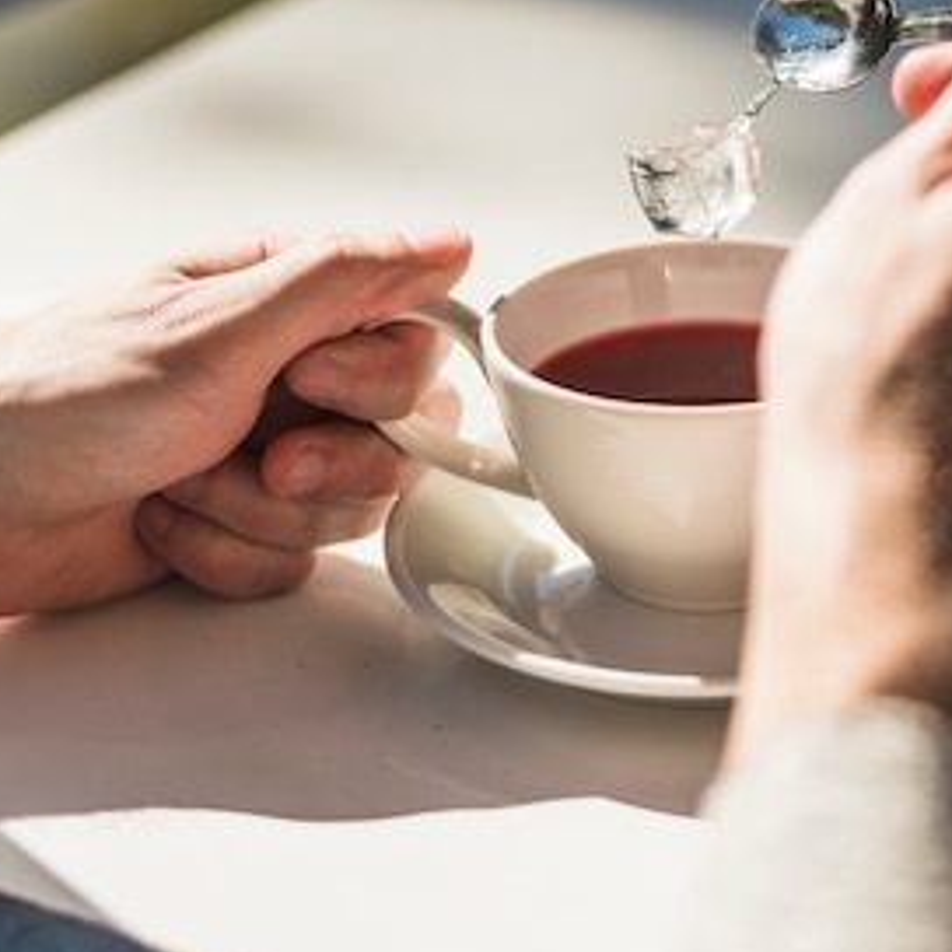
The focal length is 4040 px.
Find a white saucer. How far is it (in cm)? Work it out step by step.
Position in the image: (547, 600)
Opposite edges: (390, 523), (733, 691)
Size in pixels = √((733 - 390)² + (691 - 523)²) = 382 px
Real size ≈ 9.5 cm
Distance = focal length · real size / size in pixels = 4040 · 9.5 / 382 = 100.5 cm
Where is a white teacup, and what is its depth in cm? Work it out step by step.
Position in the image: (624, 411)
Opposite edges: (579, 260), (691, 610)
Size in pixels = √((691 - 579)² + (610 - 260)²) = 367 px
Real size ≈ 9.0 cm
Distance = focal length · real size / size in pixels = 4040 · 9.0 / 367 = 99.1 cm
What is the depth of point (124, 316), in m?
0.99
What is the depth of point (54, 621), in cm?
100.7
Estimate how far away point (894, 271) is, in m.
0.83
